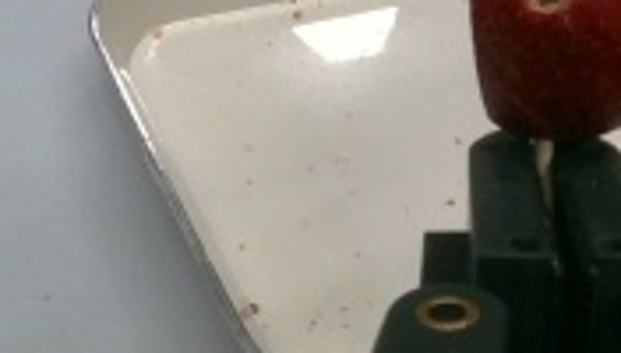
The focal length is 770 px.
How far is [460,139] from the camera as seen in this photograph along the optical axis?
0.22 meters

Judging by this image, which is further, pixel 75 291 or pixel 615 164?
pixel 75 291

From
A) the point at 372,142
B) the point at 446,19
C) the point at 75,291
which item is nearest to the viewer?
the point at 75,291

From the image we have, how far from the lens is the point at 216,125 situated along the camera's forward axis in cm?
21.2

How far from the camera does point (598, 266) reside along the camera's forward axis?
0.235 ft

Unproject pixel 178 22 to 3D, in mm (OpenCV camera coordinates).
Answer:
(-38, -46, 238)

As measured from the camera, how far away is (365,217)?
19.6 centimetres

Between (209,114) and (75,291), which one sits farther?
(209,114)

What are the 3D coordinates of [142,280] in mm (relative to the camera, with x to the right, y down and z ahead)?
(-36, 23, 182)

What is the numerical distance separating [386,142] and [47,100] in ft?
0.29

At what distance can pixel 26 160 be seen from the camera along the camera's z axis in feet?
0.67

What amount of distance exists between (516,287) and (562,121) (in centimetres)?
2.4

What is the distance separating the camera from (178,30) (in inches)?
9.34

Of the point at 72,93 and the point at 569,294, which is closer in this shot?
the point at 569,294

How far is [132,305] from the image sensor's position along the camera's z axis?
17.8 centimetres

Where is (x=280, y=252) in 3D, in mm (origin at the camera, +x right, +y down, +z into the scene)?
(-6, 18, 187)

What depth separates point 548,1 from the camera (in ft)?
0.27

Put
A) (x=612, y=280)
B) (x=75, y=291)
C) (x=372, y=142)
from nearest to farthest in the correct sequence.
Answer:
(x=612, y=280)
(x=75, y=291)
(x=372, y=142)

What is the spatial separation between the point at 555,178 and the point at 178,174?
0.13 m

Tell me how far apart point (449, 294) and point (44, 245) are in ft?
0.44

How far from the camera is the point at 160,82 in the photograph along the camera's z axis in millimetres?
222
